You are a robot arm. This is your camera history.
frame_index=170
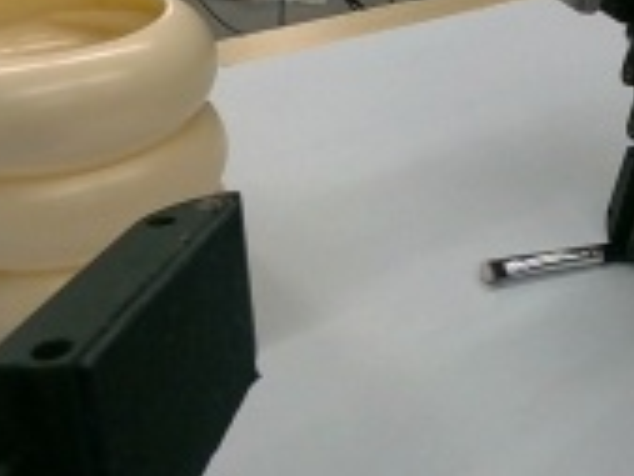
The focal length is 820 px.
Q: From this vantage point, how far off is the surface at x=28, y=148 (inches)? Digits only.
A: 9.4
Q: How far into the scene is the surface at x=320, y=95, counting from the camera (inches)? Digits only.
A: 18.1
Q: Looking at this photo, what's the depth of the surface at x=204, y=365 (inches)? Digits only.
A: 3.5
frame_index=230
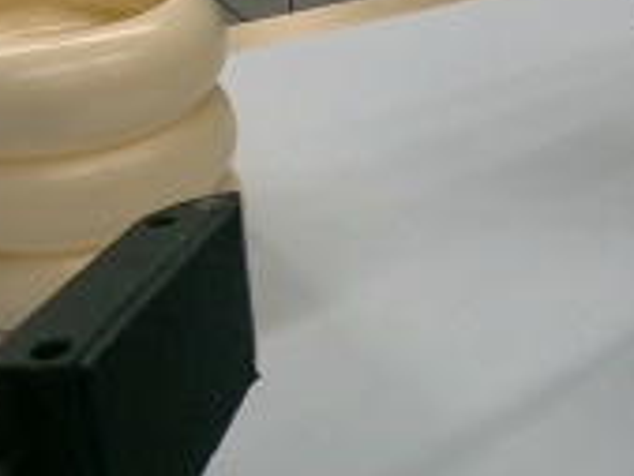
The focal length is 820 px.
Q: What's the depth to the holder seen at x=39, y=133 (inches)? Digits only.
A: 9.3
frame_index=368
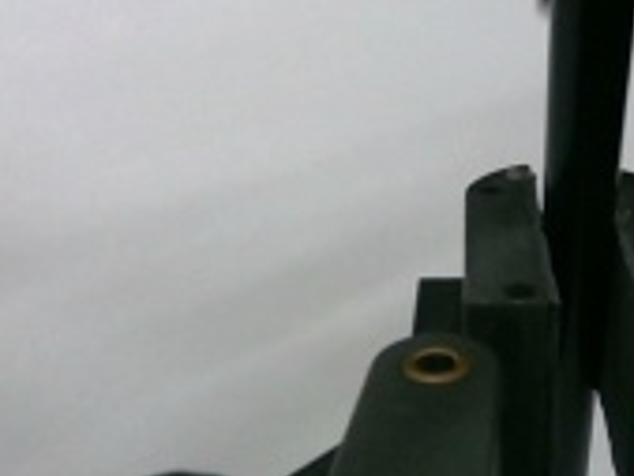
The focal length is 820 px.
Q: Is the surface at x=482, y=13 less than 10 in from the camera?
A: no
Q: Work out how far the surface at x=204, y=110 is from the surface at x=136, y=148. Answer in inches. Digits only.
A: 1.5
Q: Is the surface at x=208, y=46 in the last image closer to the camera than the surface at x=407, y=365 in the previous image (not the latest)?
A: no
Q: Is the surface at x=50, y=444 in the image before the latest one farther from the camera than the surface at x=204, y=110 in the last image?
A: no
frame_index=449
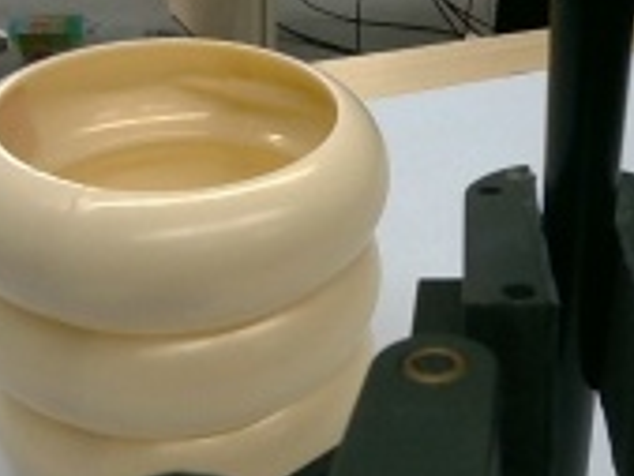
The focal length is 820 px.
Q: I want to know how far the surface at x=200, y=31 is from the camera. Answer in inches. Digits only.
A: 83.2
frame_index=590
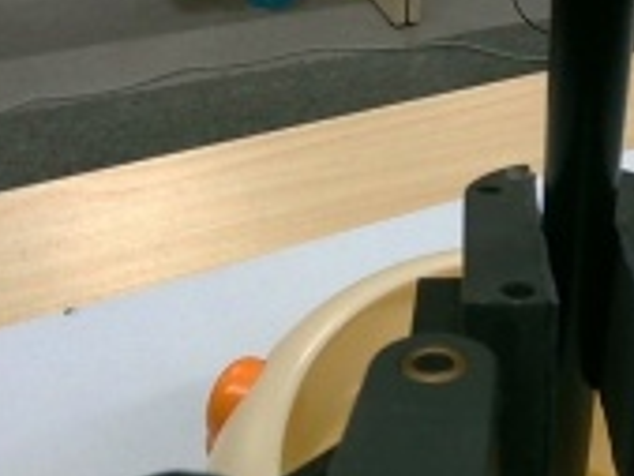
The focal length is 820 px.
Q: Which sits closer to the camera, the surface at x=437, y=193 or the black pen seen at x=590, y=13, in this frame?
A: black pen seen at x=590, y=13
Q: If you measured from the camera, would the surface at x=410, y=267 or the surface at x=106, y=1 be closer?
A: surface at x=410, y=267
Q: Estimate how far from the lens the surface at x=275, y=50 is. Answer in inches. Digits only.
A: 68.2
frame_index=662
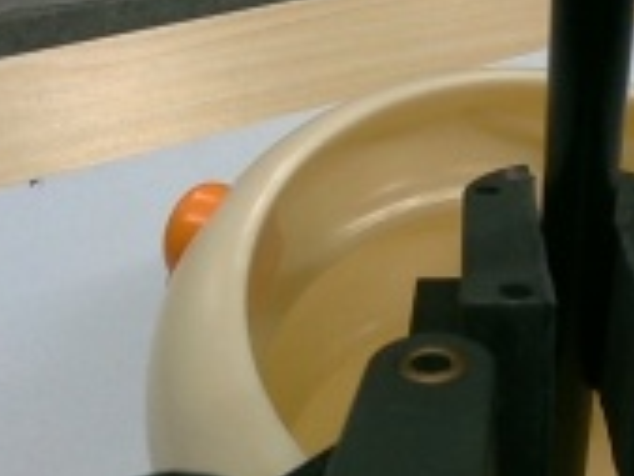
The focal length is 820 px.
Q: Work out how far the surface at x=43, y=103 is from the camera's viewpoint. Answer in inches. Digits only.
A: 12.7
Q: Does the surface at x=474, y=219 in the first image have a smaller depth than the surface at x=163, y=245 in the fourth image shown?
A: no
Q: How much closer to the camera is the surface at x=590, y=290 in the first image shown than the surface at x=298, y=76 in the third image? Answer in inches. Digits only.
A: 3.3
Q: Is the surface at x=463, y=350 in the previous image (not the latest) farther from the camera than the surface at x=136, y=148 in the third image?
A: no
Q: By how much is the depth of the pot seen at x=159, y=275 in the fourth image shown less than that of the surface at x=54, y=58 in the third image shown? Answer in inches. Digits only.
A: 7.2
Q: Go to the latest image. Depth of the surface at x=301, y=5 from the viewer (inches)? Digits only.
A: 14.3
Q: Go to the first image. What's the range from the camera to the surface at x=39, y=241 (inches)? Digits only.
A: 10.0
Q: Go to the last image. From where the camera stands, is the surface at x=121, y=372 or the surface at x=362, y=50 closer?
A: surface at x=121, y=372
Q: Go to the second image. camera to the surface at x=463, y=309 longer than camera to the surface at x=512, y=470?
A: yes
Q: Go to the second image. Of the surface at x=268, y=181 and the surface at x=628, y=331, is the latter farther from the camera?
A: no
